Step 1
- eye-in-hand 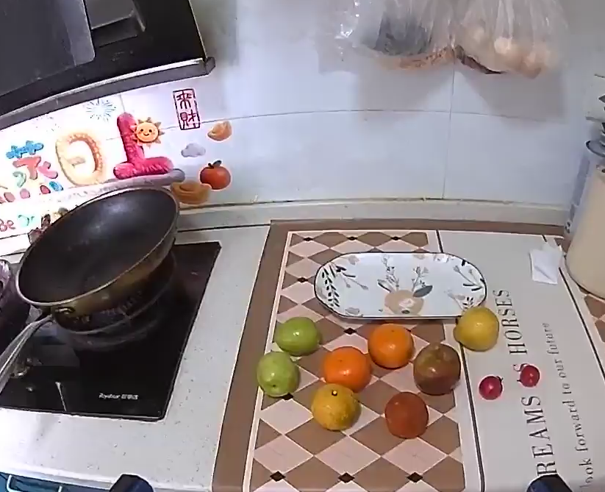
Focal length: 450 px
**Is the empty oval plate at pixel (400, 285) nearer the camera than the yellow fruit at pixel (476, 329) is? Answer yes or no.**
No.

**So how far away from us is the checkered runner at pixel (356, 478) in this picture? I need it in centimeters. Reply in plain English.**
Its depth is about 47.6 centimeters.

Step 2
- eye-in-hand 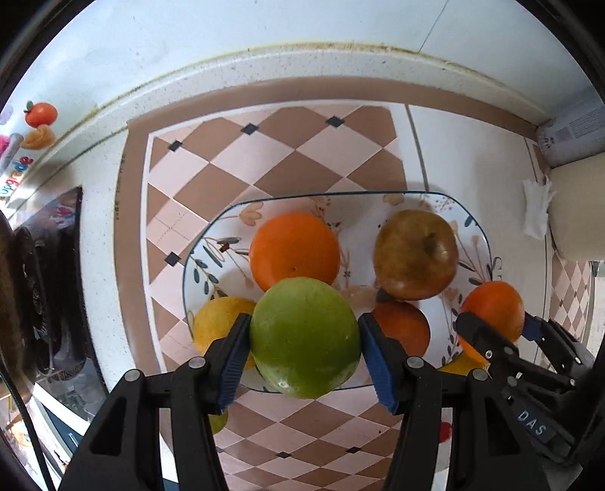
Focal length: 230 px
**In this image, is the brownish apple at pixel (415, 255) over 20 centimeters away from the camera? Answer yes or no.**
No.

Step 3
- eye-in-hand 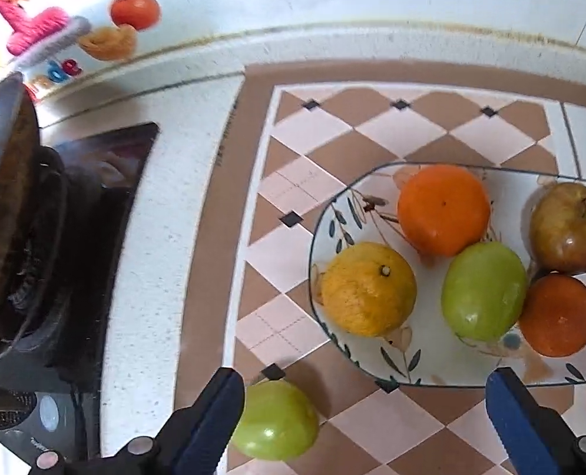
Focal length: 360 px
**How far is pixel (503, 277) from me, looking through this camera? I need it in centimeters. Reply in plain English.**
Around 17.8 centimeters.

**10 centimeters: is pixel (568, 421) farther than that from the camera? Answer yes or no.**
Yes.

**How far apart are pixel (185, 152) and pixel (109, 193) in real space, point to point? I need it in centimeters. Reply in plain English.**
I'd say 9.7 centimeters.

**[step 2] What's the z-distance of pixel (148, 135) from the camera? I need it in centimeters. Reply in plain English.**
19.7 centimeters.

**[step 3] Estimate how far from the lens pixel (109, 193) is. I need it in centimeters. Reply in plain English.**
Somewhere near 35.6 centimeters.

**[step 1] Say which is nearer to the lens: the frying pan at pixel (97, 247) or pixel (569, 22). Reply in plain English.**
Closer: pixel (569, 22)

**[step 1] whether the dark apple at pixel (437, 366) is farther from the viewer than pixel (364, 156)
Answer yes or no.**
No.

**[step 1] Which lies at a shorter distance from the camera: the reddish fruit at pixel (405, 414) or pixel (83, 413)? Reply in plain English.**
Going with the reddish fruit at pixel (405, 414).

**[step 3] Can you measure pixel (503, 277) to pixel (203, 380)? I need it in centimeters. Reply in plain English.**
Around 22.7 centimeters, point to point.

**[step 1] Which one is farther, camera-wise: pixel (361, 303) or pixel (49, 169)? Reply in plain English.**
That's pixel (49, 169).

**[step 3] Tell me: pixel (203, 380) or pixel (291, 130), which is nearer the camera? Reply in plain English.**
Closer: pixel (203, 380)

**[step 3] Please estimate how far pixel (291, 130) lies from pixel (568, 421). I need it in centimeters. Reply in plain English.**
Somewhere around 33.9 centimeters.

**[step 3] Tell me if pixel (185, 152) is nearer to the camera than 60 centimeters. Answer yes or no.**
Yes.

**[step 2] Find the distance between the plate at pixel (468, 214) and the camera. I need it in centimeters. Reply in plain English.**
The plate at pixel (468, 214) sits about 16.6 centimeters away.

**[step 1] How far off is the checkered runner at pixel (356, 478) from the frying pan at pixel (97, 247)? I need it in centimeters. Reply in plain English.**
Best guess: 62.1 centimeters.

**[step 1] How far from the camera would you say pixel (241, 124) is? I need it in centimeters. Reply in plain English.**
81.3 centimeters, roughly.

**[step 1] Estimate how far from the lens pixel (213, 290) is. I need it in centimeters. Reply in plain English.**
I'd estimate 78.0 centimeters.

